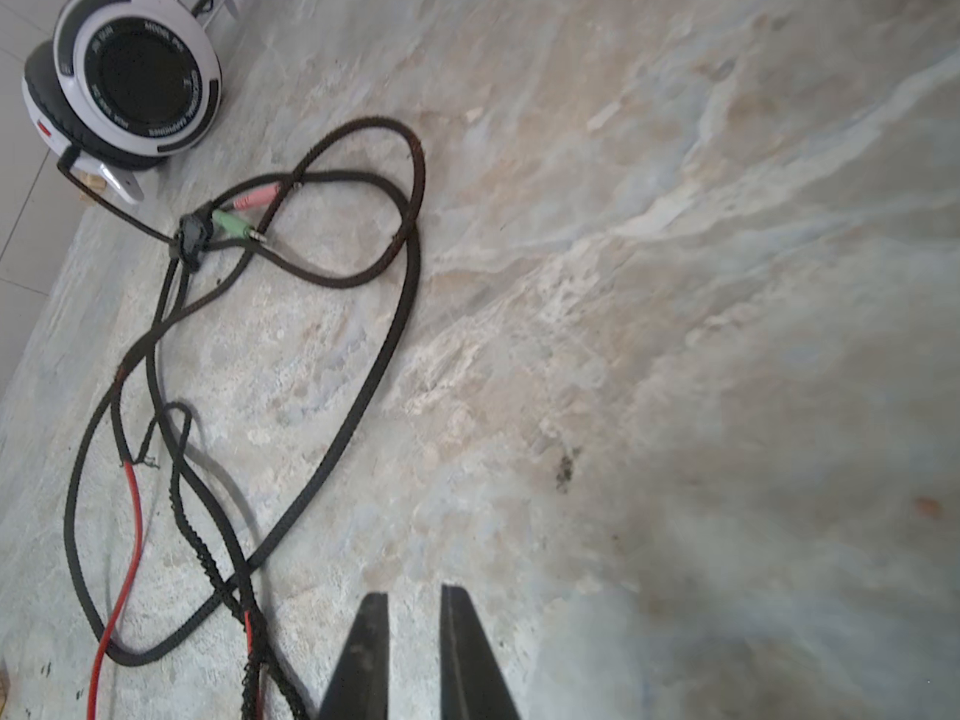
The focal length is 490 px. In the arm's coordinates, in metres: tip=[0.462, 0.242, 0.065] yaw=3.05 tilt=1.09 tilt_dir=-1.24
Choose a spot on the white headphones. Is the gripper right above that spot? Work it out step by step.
White headphones: at (121, 82)
Spot straight below the gripper: (517, 615)
Gap right in the image: about -0.206 m
Gap up in the image: about 0.281 m
Image right, in the arm's axes = (cos(yaw), sin(yaw)) = (cos(3.05), sin(3.05)) = (-0.996, 0.091)
Image up, in the arm's axes = (-sin(yaw), cos(yaw)) = (-0.091, -0.996)
Move = gap right * image right + gap up * image up = -0.206 * (-0.996, 0.091) + 0.281 * (-0.091, -0.996) = (0.180, -0.299) m
Target = tip + move = (0.462, 0.242) + (0.180, -0.299) = (0.642, -0.057) m
Length of the move = sqrt(0.180^2 + (-0.299)^2) = 0.349 m
Lined up (within 0.02 m)? 0.349 >= 0.02, so no
